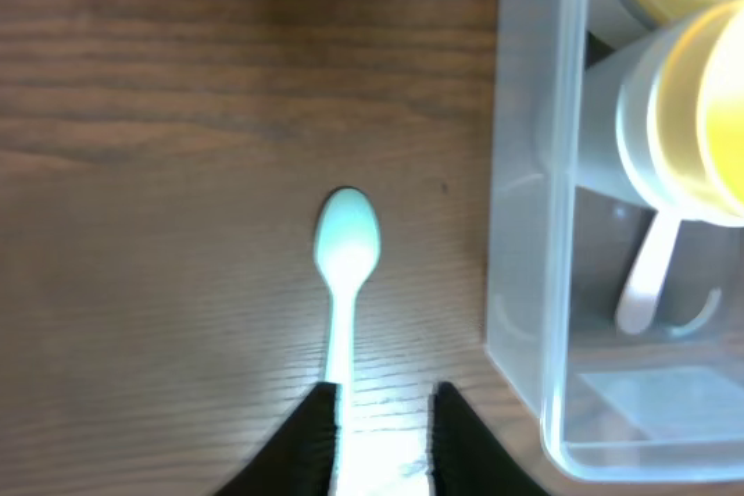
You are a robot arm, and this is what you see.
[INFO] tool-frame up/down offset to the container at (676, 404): Down by 10.7 cm.
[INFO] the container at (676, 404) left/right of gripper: Right.
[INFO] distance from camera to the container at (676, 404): 23.6 cm.
